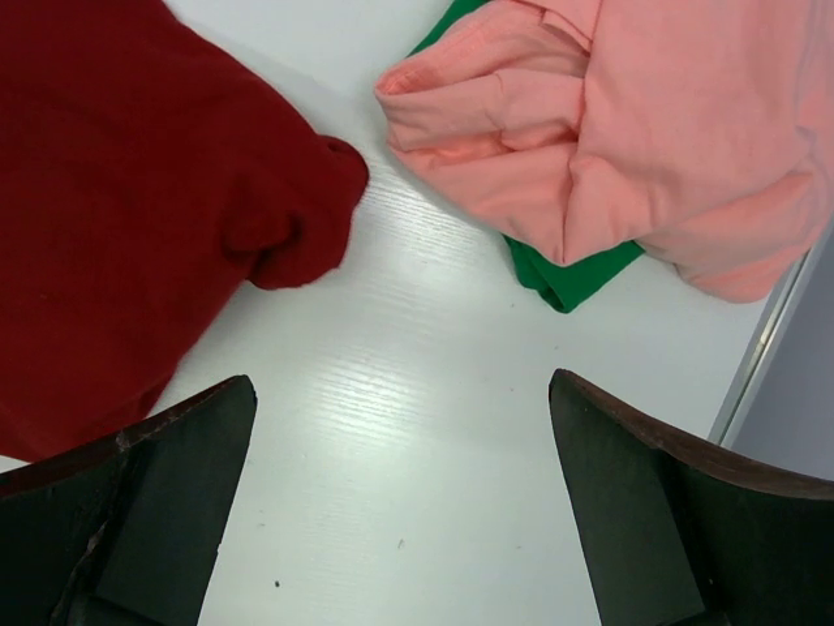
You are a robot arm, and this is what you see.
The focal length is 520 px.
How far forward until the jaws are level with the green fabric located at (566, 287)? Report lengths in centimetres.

Estimated 11.2 centimetres.

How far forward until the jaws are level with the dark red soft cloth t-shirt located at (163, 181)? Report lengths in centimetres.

Estimated 12.6 centimetres.

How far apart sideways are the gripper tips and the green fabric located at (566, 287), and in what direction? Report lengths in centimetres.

Approximately 8.6 centimetres right.

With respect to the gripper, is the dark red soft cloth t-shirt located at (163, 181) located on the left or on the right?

Should be left.

